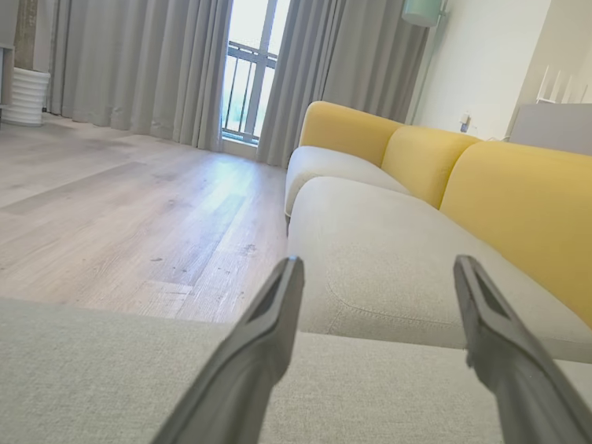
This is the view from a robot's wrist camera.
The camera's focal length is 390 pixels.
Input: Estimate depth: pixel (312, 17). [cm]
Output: About 335 cm
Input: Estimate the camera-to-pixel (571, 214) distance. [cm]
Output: About 82 cm
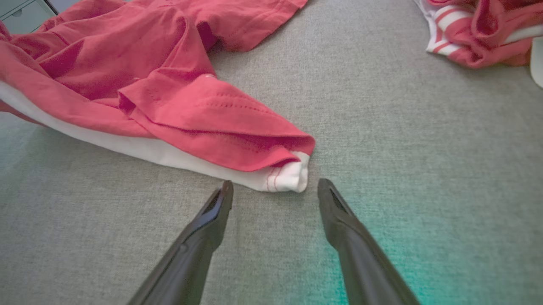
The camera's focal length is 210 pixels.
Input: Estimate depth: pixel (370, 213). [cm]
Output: About 10 cm
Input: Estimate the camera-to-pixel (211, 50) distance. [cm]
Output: About 19 cm
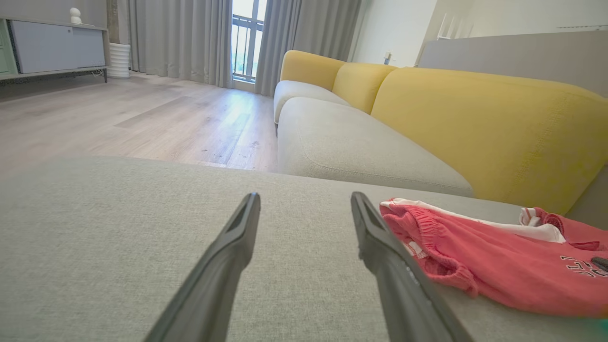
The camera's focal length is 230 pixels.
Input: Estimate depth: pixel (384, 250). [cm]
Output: About 7 cm
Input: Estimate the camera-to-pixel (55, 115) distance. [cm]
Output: About 130 cm
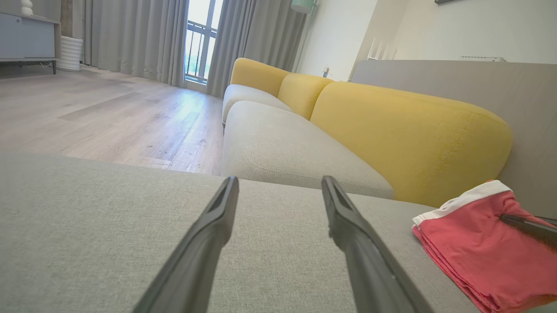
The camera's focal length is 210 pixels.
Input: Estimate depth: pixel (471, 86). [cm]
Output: About 88 cm
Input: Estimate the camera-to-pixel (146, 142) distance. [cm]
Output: About 125 cm
